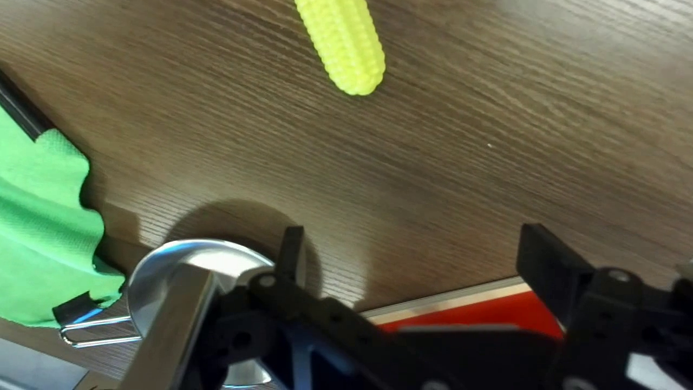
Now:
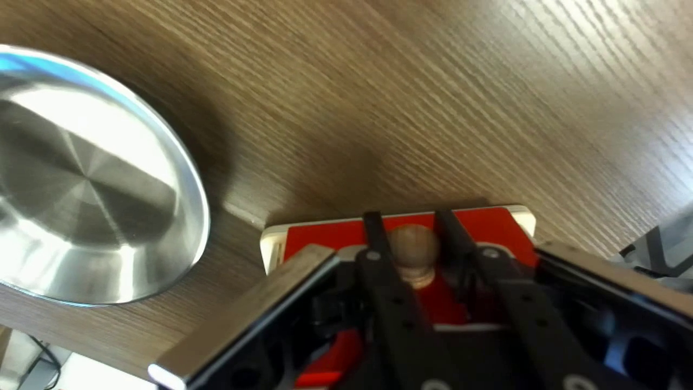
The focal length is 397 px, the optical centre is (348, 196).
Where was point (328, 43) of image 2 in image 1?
[365, 189]
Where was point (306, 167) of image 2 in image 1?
[370, 269]
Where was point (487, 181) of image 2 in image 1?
[511, 255]
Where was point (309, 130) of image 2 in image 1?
[367, 244]
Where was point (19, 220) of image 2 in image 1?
hidden
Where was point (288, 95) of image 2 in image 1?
[347, 225]
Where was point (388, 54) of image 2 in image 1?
[407, 187]
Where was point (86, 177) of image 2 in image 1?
hidden
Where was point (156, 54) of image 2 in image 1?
[261, 219]
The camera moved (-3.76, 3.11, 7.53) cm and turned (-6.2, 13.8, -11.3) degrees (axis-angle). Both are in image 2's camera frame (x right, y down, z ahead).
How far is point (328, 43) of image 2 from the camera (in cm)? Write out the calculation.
Match in image 1: (365, 189)
Lens distortion: small
Without the rotation = (365, 189) rotated by (6.2, -13.8, 11.3) degrees = (274, 139)
Shift in y = 139 - 43 = 96 px
Pixels from centre = 139 - 196 = -57 px
Depth = (focal length · move down - pixels from centre · move ahead) / shift = (397 · 3.11 - (-57) · 7.53) / 96 = (1234.67 - (-429.21)) / 96 = 1663.88 / 96 = 17.3 cm
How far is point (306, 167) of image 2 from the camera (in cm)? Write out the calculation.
Match in image 1: (370, 269)
Lens distortion: small
Without the rotation = (370, 269) rotated by (6.2, -13.8, 11.3) degrees = (264, 220)
Shift in y = 220 - 167 = 53 px
Pixels from centre = 220 - 196 = 24 px
Depth = (focal length · move down - pixels from centre · move ahead) / shift = (397 · 3.11 - 24 · 7.53) / 53 = (1234.67 - 180.72) / 53 = 1053.95 / 53 = 19.9 cm
